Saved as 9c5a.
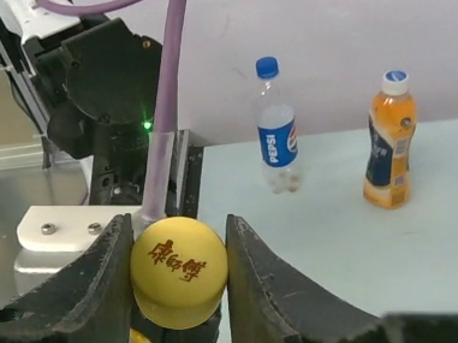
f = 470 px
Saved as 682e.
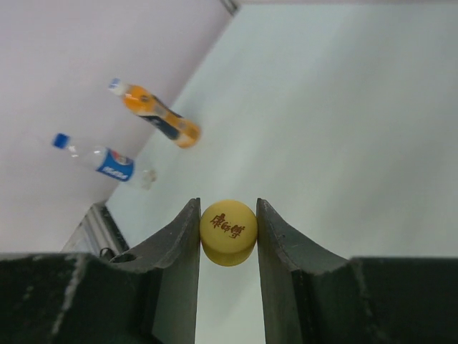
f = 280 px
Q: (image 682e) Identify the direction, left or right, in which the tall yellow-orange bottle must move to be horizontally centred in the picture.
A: right
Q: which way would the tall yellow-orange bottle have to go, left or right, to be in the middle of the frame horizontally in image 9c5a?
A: left
